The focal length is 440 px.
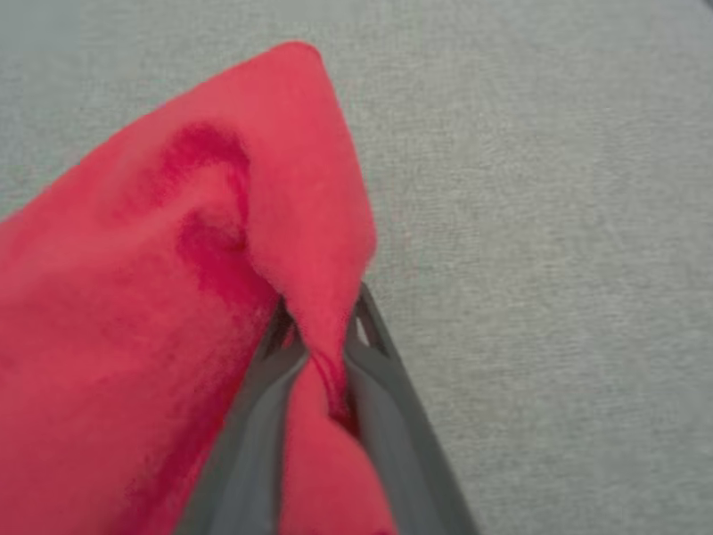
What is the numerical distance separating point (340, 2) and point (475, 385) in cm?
21.4

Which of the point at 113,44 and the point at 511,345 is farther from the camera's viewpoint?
the point at 113,44

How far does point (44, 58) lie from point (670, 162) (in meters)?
0.31

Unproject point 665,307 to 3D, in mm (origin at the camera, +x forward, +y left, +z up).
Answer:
(175, -115, -15)

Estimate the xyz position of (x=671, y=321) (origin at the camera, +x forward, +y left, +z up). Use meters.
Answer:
(0.173, -0.116, -0.020)

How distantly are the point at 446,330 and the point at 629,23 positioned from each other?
22.2cm

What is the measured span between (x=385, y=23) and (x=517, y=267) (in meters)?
0.15

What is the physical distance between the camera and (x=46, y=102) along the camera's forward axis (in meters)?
0.19

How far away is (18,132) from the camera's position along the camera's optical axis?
184 millimetres

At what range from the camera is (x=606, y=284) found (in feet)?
0.58

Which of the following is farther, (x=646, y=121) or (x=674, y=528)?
(x=646, y=121)

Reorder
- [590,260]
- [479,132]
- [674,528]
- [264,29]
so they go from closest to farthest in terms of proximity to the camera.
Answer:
[674,528] < [590,260] < [479,132] < [264,29]

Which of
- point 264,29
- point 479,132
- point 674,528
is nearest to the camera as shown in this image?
point 674,528

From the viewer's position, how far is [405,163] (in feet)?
0.63

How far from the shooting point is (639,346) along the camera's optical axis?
0.17m

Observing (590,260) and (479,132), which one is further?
(479,132)

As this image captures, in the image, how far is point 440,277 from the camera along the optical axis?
0.17 metres

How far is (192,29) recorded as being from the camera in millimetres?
225

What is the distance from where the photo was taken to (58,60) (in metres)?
0.21

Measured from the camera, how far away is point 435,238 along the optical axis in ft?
0.58

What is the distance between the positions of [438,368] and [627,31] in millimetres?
226

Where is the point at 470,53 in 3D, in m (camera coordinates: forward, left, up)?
(0.229, -0.058, 0.110)

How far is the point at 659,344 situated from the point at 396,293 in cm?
9.6
